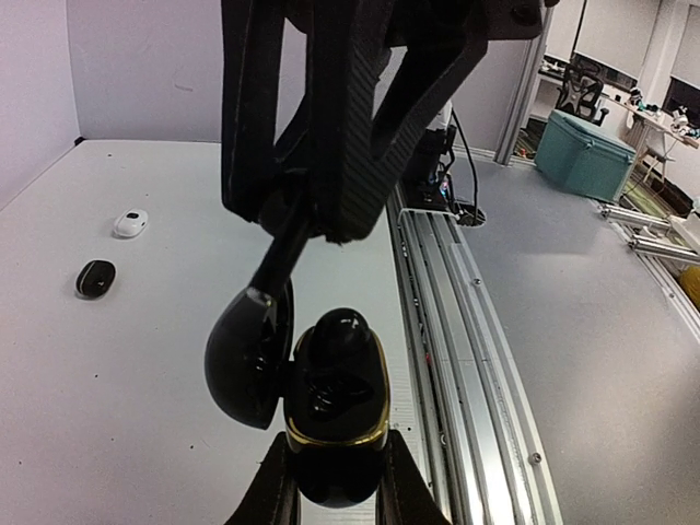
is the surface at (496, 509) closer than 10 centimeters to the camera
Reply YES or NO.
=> NO
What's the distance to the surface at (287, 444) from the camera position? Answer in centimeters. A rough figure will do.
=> about 7 centimeters
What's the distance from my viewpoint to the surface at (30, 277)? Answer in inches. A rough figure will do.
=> about 15 inches
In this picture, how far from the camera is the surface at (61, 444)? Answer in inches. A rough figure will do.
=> about 9 inches
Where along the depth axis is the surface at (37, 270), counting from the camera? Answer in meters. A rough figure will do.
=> about 0.40 meters
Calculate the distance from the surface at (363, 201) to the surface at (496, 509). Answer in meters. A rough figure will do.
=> about 0.31 meters
